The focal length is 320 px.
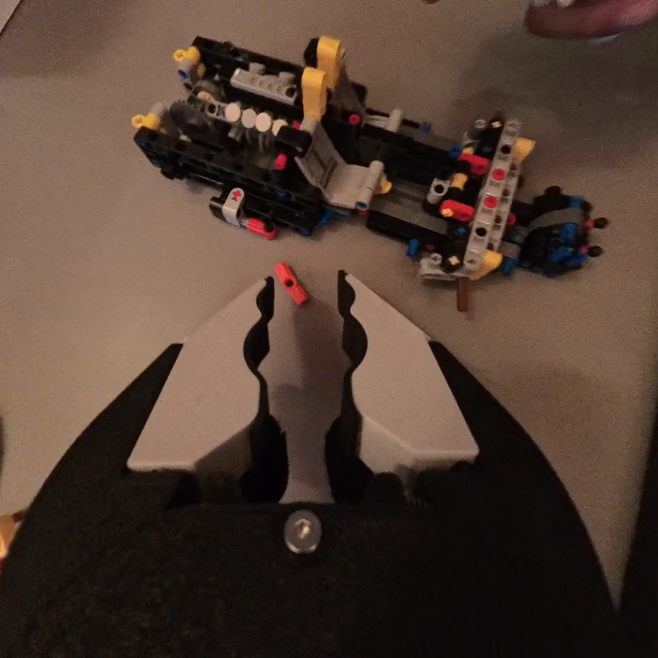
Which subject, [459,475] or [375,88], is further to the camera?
[375,88]

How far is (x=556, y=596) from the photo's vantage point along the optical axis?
51mm

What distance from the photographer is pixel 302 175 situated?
0.514 feet

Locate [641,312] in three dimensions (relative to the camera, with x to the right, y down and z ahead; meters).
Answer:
(0.161, -0.009, 0.175)

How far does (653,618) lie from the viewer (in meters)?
0.147

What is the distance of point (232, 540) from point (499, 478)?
50 mm

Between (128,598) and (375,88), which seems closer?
(128,598)

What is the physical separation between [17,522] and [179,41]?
0.949ft

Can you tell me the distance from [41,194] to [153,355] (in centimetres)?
12.2

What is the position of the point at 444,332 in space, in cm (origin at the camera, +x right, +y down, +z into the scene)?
(6.0, 0.1, 17.2)

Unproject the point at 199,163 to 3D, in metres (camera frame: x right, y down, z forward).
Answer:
(-0.067, -0.087, 0.157)

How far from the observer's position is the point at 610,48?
0.196 metres

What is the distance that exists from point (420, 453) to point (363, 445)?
0.49 inches

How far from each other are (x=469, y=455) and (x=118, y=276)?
187 mm

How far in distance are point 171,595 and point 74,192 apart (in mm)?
219

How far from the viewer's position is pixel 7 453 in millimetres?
159

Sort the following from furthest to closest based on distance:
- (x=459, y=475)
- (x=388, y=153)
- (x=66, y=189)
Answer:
(x=66, y=189)
(x=388, y=153)
(x=459, y=475)

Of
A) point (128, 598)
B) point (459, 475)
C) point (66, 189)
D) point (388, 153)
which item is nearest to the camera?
point (128, 598)

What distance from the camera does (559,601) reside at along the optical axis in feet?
0.157

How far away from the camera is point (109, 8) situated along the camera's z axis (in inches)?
7.56

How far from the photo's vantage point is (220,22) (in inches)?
7.59

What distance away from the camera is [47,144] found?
0.179 meters

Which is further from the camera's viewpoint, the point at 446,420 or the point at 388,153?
the point at 388,153
